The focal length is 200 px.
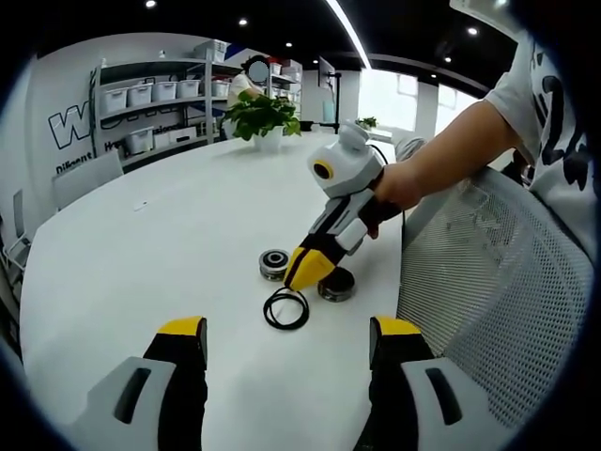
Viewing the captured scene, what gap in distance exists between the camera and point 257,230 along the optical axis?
0.33 metres

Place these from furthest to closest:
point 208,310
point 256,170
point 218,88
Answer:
point 218,88 > point 256,170 > point 208,310

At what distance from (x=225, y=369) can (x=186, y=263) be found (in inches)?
6.63

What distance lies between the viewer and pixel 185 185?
52.2cm

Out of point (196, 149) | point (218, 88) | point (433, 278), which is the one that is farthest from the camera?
point (218, 88)

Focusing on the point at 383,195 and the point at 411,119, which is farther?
the point at 411,119

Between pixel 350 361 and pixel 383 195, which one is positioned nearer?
pixel 350 361

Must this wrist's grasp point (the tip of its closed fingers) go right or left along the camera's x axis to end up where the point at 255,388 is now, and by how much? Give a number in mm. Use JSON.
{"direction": "left", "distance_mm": 40}

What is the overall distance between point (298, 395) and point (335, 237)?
0.16 meters

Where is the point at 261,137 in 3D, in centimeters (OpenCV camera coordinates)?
(-16.9, -42.7, 85.4)

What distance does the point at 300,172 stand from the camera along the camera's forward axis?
0.61 meters

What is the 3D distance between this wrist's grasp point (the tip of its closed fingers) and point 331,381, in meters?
0.08

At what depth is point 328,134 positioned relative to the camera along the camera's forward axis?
162.2 centimetres

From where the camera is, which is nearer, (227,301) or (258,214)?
(227,301)

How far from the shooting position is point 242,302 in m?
0.21

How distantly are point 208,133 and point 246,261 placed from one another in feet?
8.38

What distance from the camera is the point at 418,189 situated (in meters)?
0.22

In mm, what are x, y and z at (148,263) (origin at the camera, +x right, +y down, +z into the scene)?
(-233, 54, 245)

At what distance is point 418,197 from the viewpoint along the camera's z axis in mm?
229

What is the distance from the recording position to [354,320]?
0.632 feet

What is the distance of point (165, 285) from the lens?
0.711 ft

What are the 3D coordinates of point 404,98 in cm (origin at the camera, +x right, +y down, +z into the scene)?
(277.1, -339.2, 379.1)

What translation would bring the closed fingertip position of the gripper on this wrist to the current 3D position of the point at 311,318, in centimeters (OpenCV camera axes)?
(1.1, 3.6, 8.1)

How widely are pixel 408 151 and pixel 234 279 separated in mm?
1134

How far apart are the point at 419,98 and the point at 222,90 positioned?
4.73 meters

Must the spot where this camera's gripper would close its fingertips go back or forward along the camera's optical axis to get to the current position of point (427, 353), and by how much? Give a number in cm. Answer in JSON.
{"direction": "back", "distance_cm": 5.2}

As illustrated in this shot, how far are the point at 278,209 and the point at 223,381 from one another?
32.0 cm
